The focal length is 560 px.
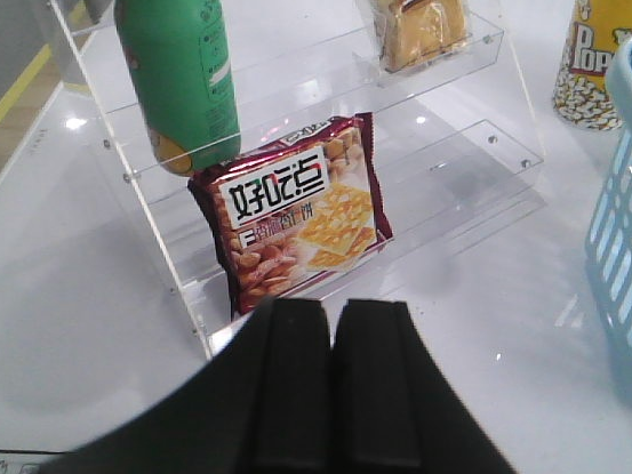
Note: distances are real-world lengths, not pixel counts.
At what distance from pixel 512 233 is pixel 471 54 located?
16.5cm

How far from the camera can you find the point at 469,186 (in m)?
0.543

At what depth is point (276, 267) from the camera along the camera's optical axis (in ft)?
1.373

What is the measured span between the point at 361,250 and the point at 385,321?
351mm

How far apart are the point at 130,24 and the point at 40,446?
28.2 centimetres

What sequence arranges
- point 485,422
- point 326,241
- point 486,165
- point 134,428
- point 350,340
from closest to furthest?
point 134,428 < point 350,340 < point 485,422 < point 326,241 < point 486,165

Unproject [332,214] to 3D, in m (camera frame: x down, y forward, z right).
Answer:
(-0.017, 0.425, 0.012)

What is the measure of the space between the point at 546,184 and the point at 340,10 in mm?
414

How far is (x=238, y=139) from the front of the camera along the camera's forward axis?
0.399m

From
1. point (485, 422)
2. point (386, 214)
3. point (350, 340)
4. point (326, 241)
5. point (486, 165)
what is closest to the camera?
point (350, 340)

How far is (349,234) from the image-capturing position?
0.443 meters

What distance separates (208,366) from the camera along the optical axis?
0.292 ft

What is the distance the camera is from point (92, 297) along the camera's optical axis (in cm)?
47.1

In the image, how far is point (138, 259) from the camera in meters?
0.496

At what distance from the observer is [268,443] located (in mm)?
77

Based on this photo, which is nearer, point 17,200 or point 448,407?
point 448,407

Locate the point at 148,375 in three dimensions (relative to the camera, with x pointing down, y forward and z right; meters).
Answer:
(0.101, 0.423, -0.123)

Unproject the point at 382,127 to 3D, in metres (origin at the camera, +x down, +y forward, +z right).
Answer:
(-0.121, 0.611, 0.073)

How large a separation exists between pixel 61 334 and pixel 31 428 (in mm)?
75

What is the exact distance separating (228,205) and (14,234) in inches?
10.08

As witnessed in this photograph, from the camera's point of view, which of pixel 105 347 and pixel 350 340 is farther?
pixel 105 347

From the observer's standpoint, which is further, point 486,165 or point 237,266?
point 486,165

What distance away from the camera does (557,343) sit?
1.399 ft
